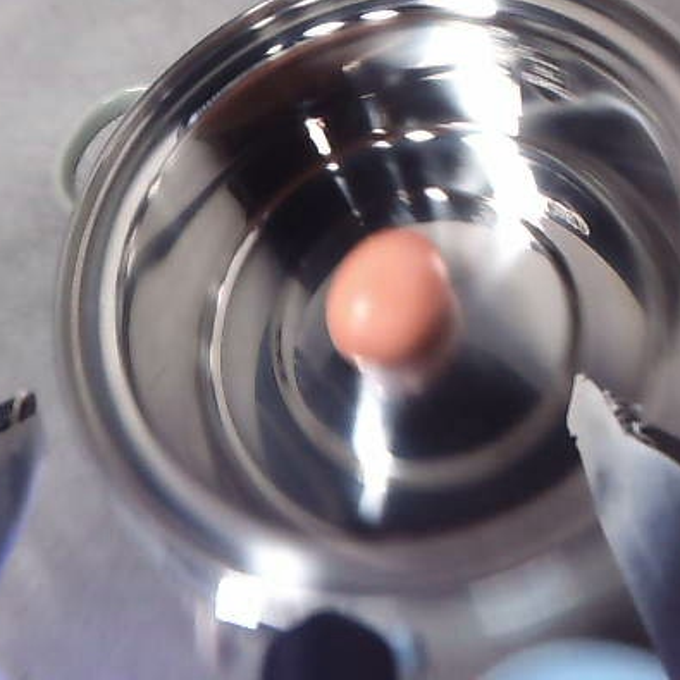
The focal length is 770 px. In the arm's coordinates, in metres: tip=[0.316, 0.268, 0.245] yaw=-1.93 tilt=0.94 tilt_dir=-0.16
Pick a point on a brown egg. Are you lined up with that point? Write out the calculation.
Brown egg: at (389, 302)
Where the gripper would land if lowered straight down: (409, 543)
Error right in the image ≈ -0.007 m
Error up in the image ≈ 0.095 m
Image right, in the arm's axes = (cos(yaw), sin(yaw)) = (cos(-1.93), sin(-1.93)) = (-0.352, -0.936)
Image up, in the arm's axes = (-sin(yaw), cos(yaw)) = (0.936, -0.352)
Move = error right * image right + error up * image up = -0.007 * (-0.352, -0.936) + 0.095 * (0.936, -0.352) = (0.091, -0.027) m
Target = tip + move = (0.316, 0.268) + (0.091, -0.027) = (0.407, 0.241) m
Length of the move = sqrt(0.091^2 + (-0.027)^2) = 0.095 m
Lined up (within 0.02 m)? 0.095 >= 0.02, so no
